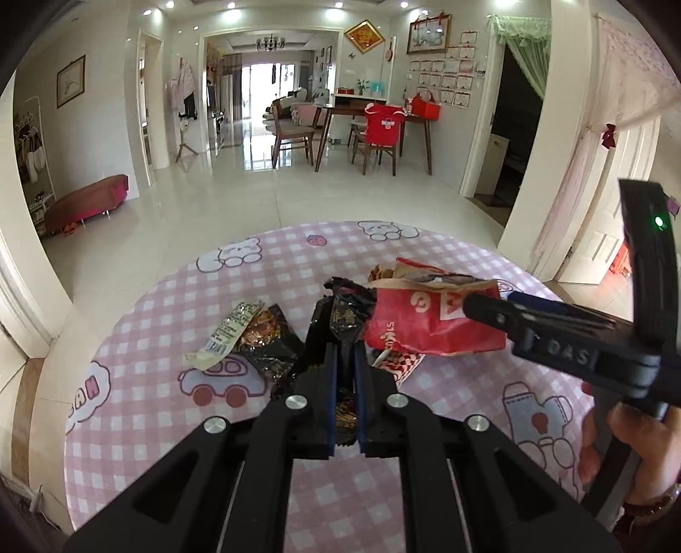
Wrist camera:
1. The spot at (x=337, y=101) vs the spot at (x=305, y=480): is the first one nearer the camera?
Nope.
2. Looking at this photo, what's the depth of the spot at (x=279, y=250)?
28.2 cm.
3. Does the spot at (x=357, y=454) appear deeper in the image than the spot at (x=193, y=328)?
Nope.
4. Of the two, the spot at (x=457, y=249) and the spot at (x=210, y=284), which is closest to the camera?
The spot at (x=210, y=284).
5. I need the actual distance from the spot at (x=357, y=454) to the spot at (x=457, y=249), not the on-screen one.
27.4 cm.
